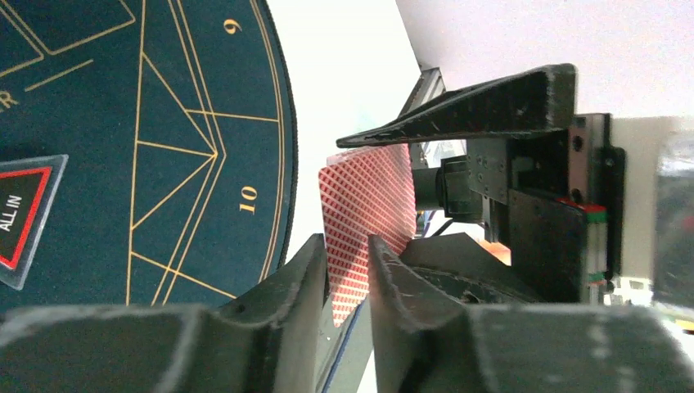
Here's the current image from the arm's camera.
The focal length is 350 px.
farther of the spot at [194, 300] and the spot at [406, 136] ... the spot at [194, 300]
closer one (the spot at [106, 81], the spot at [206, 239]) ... the spot at [106, 81]
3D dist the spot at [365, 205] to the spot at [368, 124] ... 0.341 m
